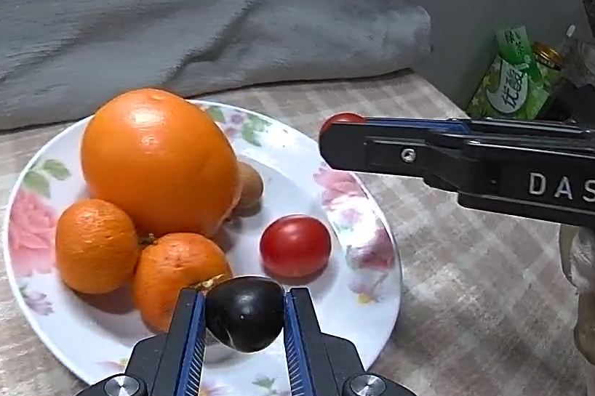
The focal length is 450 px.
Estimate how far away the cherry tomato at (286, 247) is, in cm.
20.6
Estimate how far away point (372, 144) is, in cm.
15.8
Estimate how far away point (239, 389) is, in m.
0.15
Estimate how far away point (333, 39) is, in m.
0.36
